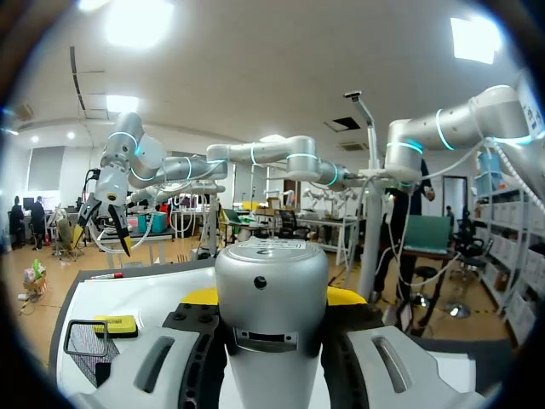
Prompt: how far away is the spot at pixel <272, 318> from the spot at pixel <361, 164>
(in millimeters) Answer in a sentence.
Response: The spot at pixel <272, 318> lies at a distance from the spot at pixel <361, 164> of about 5178 millimeters.

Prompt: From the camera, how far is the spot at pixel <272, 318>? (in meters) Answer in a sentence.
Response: From the lens, the spot at pixel <272, 318> is about 0.062 meters away.

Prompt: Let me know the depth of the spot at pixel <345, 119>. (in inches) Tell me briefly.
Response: The depth of the spot at pixel <345, 119> is 109.7 inches.

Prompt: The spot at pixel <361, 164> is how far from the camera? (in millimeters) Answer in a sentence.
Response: The range from the camera to the spot at pixel <361, 164> is 4489 millimeters.

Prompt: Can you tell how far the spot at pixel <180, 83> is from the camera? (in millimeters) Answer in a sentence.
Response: The range from the camera to the spot at pixel <180, 83> is 1751 millimeters.

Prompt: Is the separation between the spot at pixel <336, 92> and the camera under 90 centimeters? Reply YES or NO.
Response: NO.

